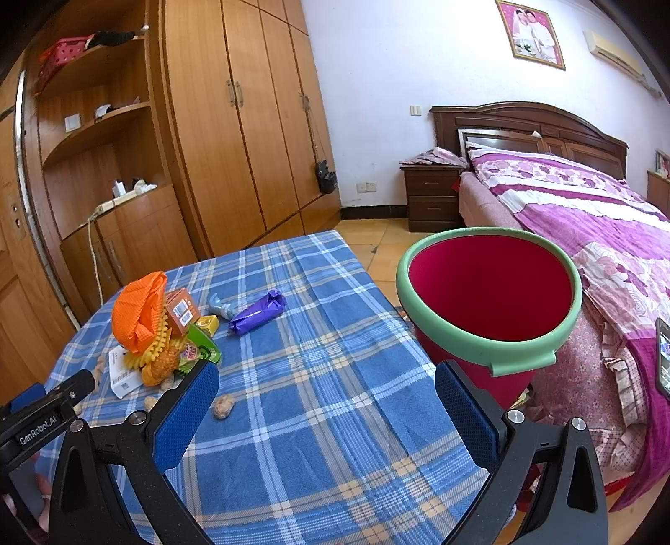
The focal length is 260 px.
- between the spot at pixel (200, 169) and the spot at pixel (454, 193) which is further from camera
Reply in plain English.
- The more distant is the spot at pixel (454, 193).
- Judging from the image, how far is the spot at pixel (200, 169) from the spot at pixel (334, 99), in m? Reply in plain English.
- ~1.58m
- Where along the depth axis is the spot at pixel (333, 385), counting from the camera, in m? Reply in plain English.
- Somewhere near 0.21m.
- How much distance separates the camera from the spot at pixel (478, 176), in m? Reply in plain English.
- The depth is 1.35m.
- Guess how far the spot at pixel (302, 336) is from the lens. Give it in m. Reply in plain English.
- Maybe 0.27m.
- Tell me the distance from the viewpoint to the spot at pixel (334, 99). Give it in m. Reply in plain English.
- The depth is 1.80m.
